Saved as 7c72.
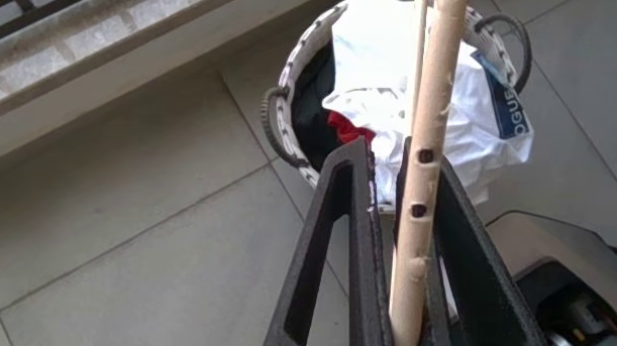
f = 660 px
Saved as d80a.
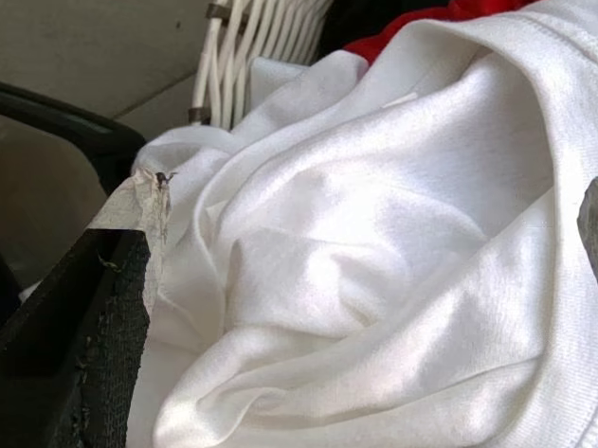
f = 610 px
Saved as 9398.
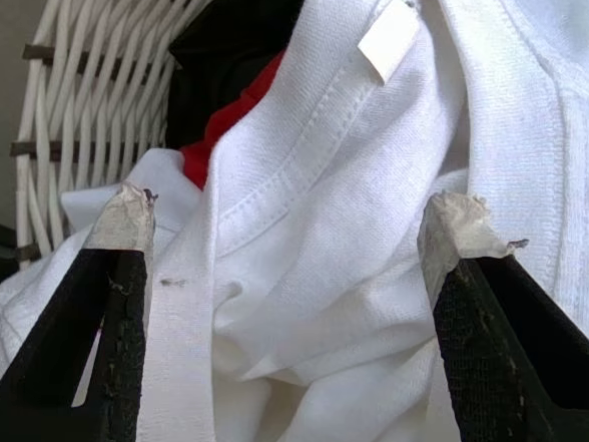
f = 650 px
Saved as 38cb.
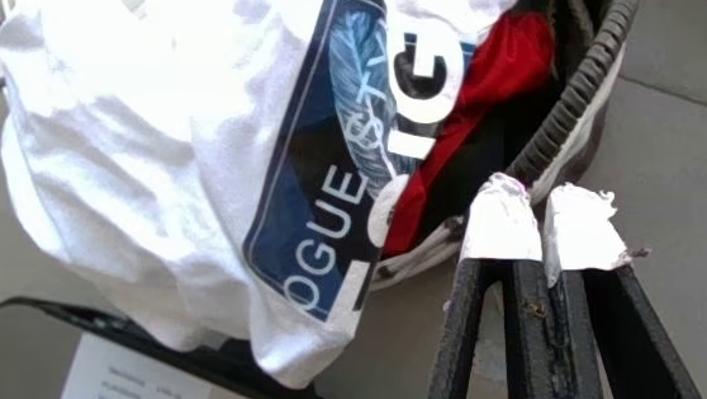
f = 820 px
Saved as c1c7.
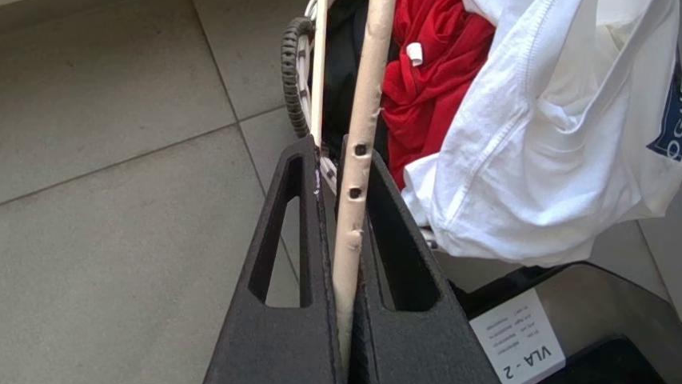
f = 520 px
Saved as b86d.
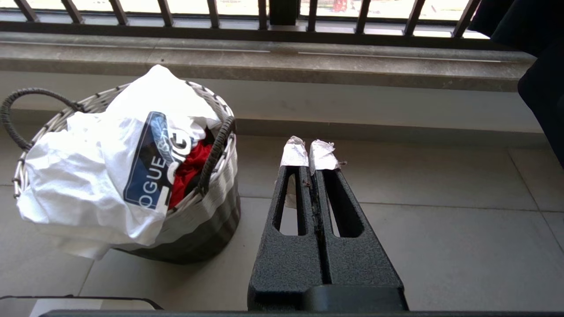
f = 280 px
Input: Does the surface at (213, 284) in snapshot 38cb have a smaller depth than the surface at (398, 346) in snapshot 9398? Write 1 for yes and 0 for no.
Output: 0
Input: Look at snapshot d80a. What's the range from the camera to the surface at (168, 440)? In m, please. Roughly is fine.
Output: 0.16 m.
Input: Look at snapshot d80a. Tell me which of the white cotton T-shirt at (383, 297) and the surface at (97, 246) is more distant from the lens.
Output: The white cotton T-shirt at (383, 297).
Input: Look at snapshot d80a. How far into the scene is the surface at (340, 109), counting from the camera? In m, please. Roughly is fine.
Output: 0.20 m.
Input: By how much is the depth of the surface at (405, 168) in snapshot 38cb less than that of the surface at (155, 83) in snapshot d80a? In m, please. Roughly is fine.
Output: 0.25 m.
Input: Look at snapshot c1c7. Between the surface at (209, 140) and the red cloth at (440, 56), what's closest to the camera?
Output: The red cloth at (440, 56).
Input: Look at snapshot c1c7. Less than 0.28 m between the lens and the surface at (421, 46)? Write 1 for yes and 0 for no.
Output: 0
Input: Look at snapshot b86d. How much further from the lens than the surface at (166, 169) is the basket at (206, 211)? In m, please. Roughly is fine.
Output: 0.12 m.
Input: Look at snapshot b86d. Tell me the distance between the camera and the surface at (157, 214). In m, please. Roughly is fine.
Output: 0.37 m.
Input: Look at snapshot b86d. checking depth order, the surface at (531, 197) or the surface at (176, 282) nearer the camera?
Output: The surface at (176, 282).
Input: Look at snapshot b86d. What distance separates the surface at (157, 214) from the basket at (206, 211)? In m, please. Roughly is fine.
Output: 0.14 m.
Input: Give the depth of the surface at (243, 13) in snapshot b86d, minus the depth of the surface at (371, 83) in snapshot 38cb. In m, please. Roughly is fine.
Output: 0.44 m.
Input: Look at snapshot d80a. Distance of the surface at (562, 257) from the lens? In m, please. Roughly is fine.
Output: 0.16 m.
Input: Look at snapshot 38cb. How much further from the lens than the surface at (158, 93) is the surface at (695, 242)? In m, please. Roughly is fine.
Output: 0.30 m.
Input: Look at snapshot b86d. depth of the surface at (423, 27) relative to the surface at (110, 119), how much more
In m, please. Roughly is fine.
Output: 0.32 m.
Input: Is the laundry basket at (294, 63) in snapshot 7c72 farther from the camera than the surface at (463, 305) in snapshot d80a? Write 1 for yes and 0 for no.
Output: 1
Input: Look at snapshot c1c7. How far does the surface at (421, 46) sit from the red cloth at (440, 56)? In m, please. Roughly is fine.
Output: 0.02 m.
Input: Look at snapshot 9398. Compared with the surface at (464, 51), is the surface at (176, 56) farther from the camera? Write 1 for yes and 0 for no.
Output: 1
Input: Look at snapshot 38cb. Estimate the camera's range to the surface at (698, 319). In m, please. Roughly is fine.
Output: 0.67 m.
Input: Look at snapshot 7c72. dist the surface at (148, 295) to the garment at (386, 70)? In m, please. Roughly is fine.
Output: 0.65 m.
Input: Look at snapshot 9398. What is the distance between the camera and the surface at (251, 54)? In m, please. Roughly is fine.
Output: 0.26 m.
